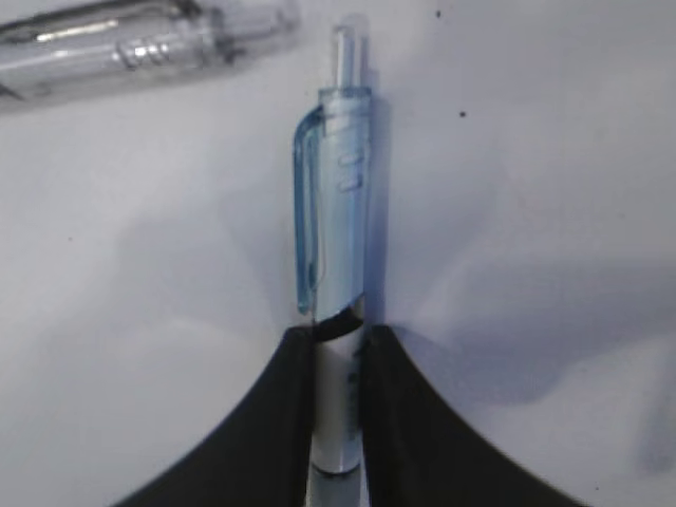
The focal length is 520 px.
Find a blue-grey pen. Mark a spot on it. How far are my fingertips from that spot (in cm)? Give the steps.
Where the fingertips would meet: pixel (335, 341), depth ~ 12.1 cm
Blue-grey pen: pixel (332, 145), depth ~ 10.2 cm
Forward = object depth - fingertip depth = 10.2 - 12.1 = -1.9 cm
Right of the fingertips ~ 0.0 cm
Down from the fingertips ~ -4.3 cm
Straight-line distance = sqrt(forward**2 + right**2 + down**2) = sqrt((-1.9)**2 + 0.0**2 + (-4.3)**2) = 4.7 cm
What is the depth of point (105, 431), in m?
0.128
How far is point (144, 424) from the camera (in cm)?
12.7
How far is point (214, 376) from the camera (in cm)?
12.4
